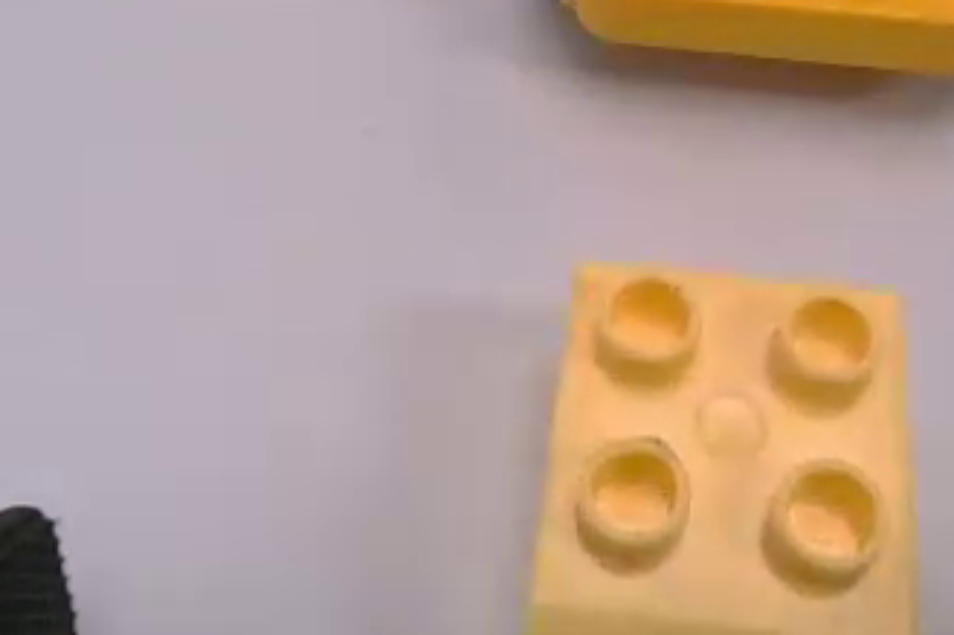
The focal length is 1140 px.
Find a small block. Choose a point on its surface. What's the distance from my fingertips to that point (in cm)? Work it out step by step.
Where the fingertips would meet: pixel (578, 566), depth ≈ 9.5 cm
Small block: pixel (726, 607), depth ≈ 9.3 cm
Ahead = object depth - fingertip depth = 9.3 - 9.5 = -0.2 cm
Right of the fingertips ≈ 1.2 cm
Down from the fingertips ≈ 0.3 cm
Distance = √(ahead² + right² + down²) = √((-0.2)² + 1.2² + 0.3²) = 1.3 cm
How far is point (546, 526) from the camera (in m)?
0.097
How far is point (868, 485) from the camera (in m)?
0.095
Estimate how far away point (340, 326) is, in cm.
13.0
